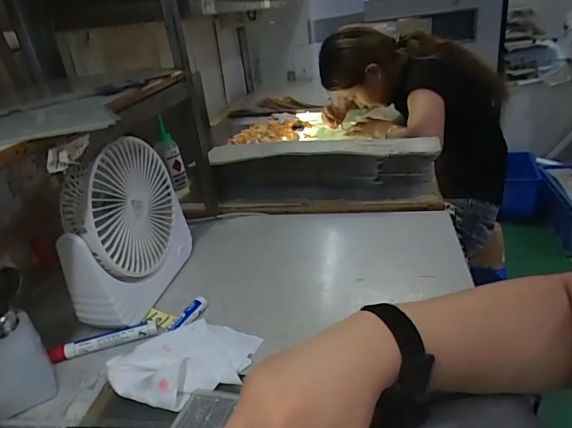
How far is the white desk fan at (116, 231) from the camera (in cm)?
53.6
